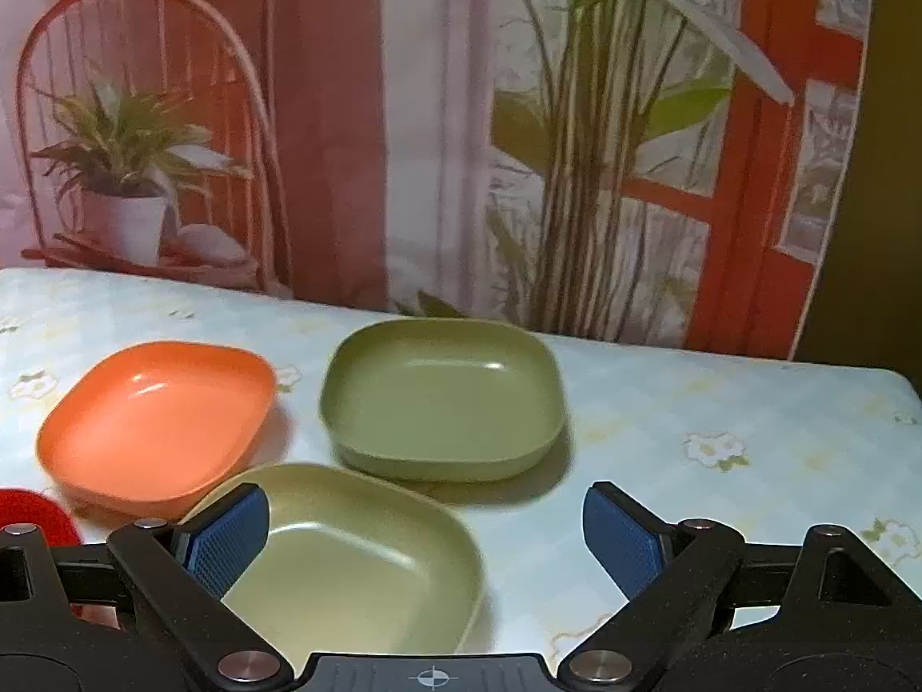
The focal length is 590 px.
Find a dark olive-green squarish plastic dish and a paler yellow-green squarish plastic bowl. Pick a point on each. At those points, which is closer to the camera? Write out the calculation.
Dark olive-green squarish plastic dish: pixel (445, 403), depth ≈ 39.4 cm
Paler yellow-green squarish plastic bowl: pixel (367, 567), depth ≈ 28.1 cm
Compare the depths: 28.1 < 39.4
Closer to the camera: paler yellow-green squarish plastic bowl
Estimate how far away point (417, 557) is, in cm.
28.2
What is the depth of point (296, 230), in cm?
58.3
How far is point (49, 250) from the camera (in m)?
0.70
